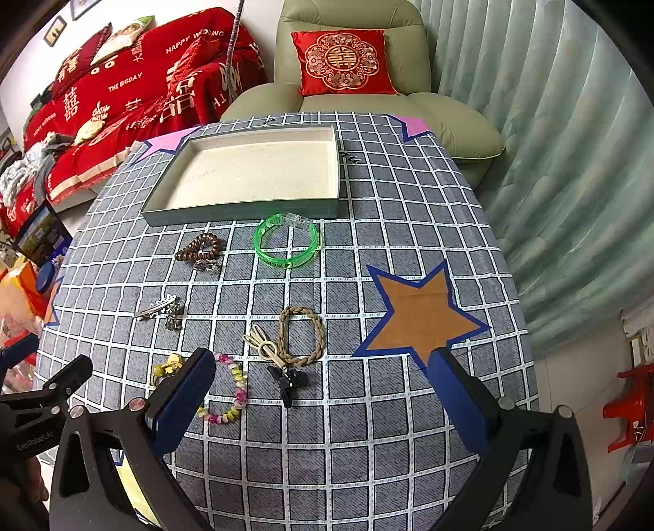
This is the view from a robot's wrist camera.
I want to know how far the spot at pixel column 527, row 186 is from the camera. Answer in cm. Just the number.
57.6

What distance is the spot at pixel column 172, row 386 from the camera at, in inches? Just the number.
3.0

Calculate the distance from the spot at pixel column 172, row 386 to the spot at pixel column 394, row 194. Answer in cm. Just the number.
36.0

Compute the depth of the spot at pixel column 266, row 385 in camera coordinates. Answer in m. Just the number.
0.221

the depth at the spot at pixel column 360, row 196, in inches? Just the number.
13.5

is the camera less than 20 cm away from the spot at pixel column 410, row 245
No

